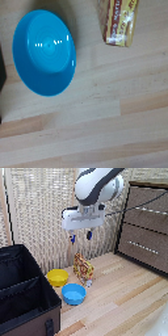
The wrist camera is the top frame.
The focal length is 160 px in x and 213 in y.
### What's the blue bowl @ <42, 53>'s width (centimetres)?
14.9 centimetres

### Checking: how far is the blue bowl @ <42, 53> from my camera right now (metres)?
0.411 metres

